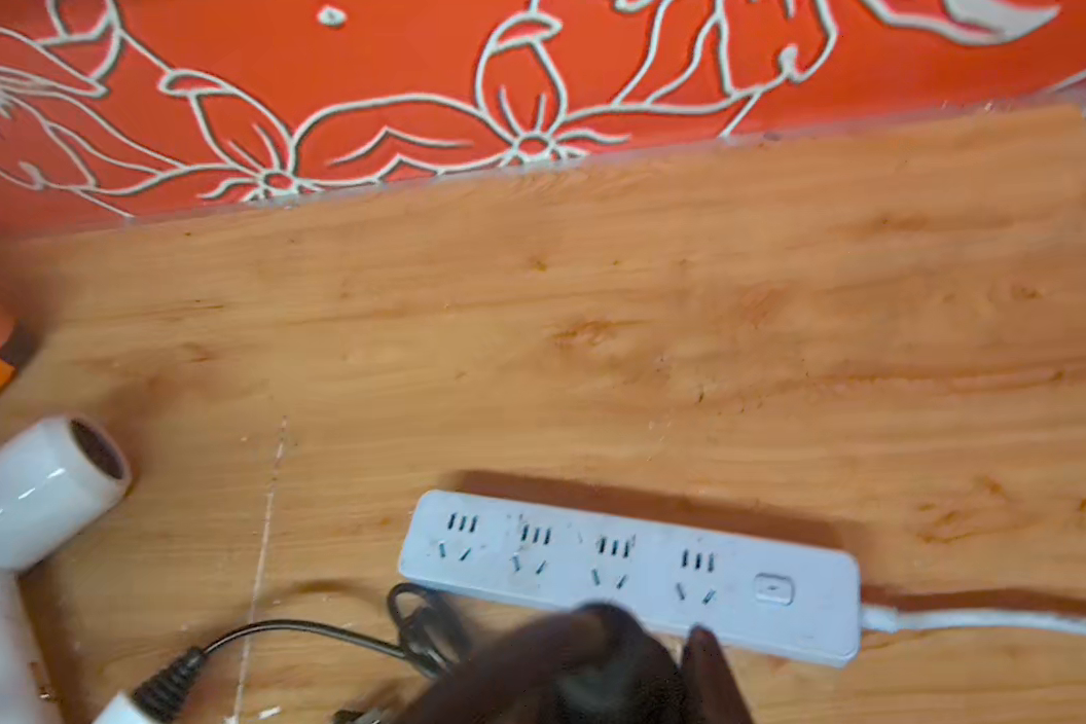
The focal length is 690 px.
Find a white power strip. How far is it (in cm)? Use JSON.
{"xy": [775, 598], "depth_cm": 32.3}
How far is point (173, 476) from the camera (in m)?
0.453
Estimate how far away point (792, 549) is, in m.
0.335
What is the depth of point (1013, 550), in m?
0.344
